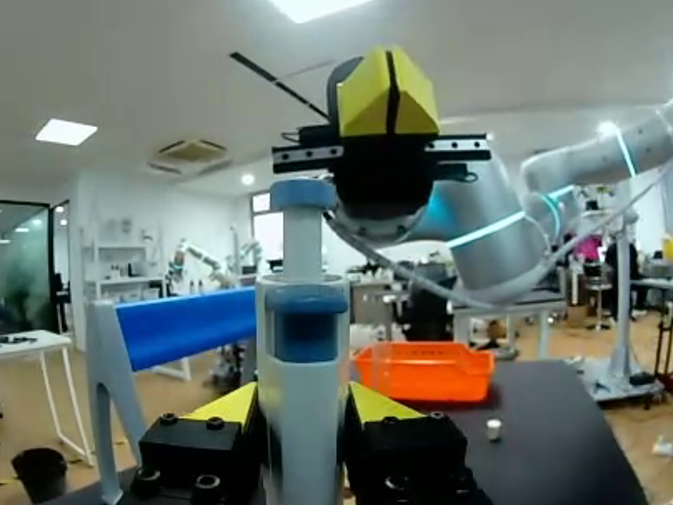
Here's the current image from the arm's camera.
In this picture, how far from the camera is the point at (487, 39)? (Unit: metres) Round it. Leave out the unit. 2.25
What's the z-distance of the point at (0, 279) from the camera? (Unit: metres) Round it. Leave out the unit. 3.54
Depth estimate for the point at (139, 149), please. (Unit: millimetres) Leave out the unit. 3734
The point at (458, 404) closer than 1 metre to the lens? yes
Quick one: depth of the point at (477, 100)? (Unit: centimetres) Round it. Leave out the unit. 341
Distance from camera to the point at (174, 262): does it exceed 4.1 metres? no
